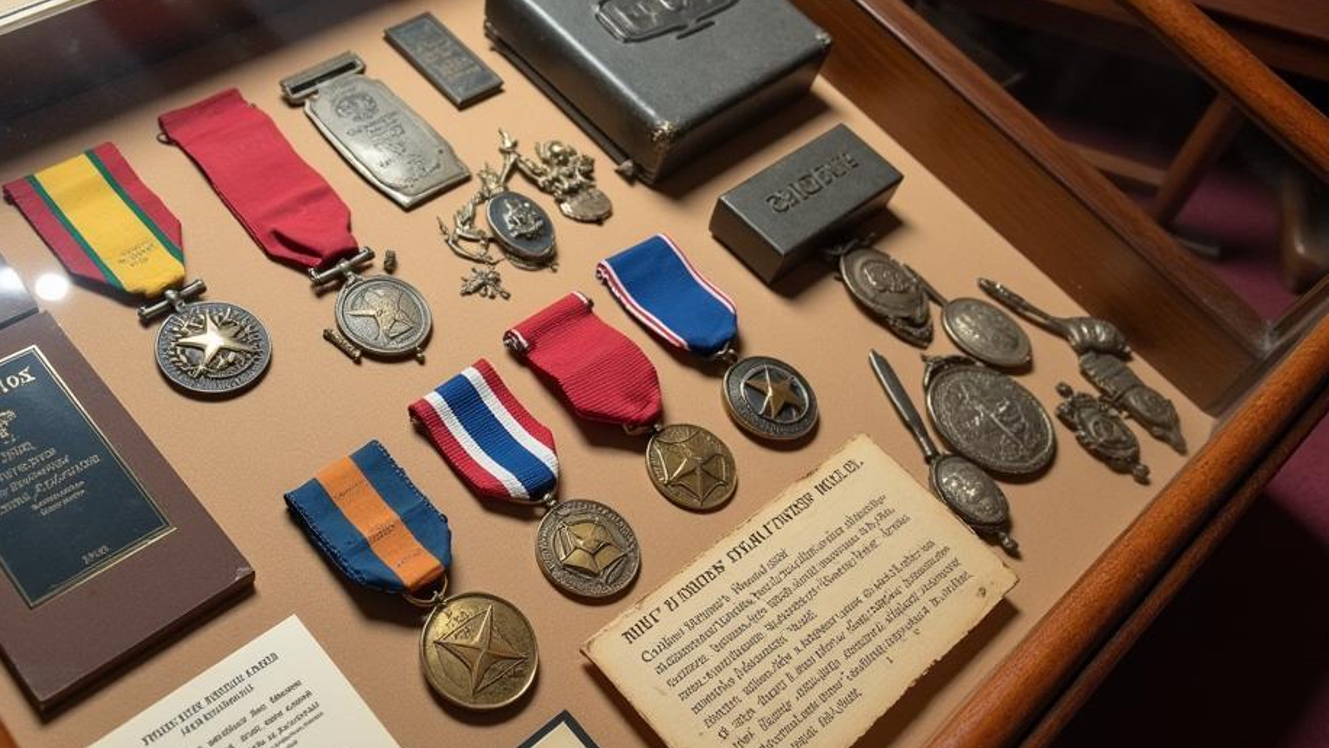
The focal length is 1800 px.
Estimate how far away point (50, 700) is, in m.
0.509
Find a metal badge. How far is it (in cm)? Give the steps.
Position in the image: (952, 471)
Edge pixels: (871, 354), (1018, 557)
Span in the image = √((1018 − 871)² + (557 − 354)²) = 251 px
Physical span ≈ 8.4 cm
Depth = focal length × physical span ÷ span in the image = 1800 × 8.4 ÷ 251 = 60.2 cm
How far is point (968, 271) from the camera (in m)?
0.678
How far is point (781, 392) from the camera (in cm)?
61.7
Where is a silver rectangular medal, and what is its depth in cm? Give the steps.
Position in the image: (376, 131)
Edge pixels: (302, 70), (447, 189)
Span in the image = √((447 − 302)² + (189 − 70)²) = 188 px
Physical span ≈ 6.8 cm
Depth = focal length × physical span ÷ span in the image = 1800 × 6.8 ÷ 188 = 65.1 cm
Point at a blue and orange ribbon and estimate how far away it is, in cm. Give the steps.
Position in the image: (374, 524)
Edge pixels: (316, 476), (442, 576)
Span in the image = √((442 − 316)² + (576 − 476)²) = 161 px
Physical span ≈ 5.0 cm
Depth = focal length × physical span ÷ span in the image = 1800 × 5.0 ÷ 161 = 55.9 cm
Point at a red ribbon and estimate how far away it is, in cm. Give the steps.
Position in the image: (263, 179)
Edge pixels: (189, 105), (339, 255)
Span in the image = √((339 − 189)² + (255 − 105)²) = 212 px
Physical span ≈ 7.5 cm
Depth = focal length × physical span ÷ span in the image = 1800 × 7.5 ÷ 212 = 63.7 cm
